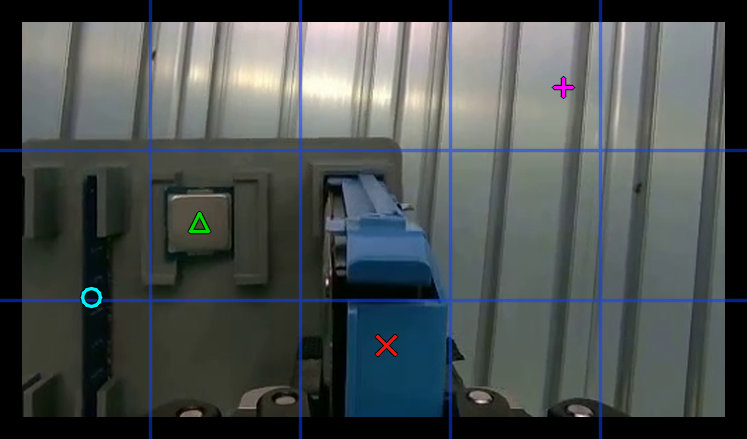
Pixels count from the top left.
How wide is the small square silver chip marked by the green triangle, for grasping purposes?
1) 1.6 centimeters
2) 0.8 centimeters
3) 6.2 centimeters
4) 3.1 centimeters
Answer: 4) 3.1 centimeters
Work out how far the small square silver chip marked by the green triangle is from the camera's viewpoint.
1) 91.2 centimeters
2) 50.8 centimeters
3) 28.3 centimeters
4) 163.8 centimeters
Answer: 3) 28.3 centimeters
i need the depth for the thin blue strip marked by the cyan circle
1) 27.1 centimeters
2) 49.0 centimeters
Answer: 1) 27.1 centimeters
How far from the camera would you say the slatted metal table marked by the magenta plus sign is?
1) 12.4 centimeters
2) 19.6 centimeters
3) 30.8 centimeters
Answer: 3) 30.8 centimeters
